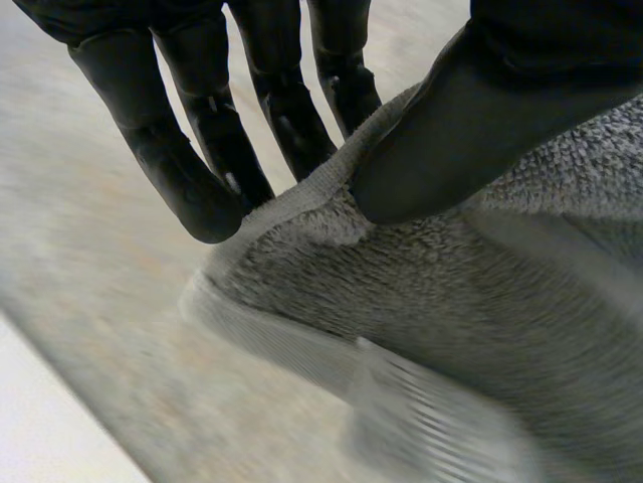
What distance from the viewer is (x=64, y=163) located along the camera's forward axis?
27.72 inches

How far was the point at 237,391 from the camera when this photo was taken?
0.655 meters

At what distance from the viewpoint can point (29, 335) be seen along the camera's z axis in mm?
652

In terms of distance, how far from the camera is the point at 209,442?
0.637 metres

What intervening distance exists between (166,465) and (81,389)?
18.5cm

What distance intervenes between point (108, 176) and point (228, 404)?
1.485 feet

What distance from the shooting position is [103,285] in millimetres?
669

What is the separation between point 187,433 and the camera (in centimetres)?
63.7

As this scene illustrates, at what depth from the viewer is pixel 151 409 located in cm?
64.0

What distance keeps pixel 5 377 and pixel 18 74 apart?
542 millimetres

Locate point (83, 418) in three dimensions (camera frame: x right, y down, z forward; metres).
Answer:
(-0.384, 0.279, 0.629)

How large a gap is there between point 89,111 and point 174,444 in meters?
0.608

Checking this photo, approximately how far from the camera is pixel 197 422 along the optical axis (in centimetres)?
64.2

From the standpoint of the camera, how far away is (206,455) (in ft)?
2.079

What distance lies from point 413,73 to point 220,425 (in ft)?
2.419

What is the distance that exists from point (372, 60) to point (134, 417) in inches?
30.60

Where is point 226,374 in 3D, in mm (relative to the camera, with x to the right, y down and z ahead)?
(-160, 217, 658)

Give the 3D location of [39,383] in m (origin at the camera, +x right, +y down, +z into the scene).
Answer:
(-0.459, 0.225, 0.634)
